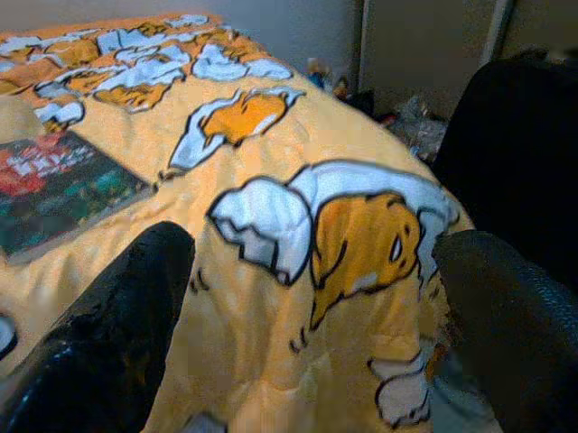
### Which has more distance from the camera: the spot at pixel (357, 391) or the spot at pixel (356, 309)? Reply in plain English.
I'd go with the spot at pixel (357, 391).

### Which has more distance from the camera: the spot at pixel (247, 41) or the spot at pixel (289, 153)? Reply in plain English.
I'd go with the spot at pixel (247, 41).

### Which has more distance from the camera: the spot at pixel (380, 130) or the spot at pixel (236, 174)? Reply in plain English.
I'd go with the spot at pixel (380, 130).

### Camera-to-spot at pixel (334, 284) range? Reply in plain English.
Maybe 35.4 cm.

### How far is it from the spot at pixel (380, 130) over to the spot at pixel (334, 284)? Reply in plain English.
Close to 21.2 cm.

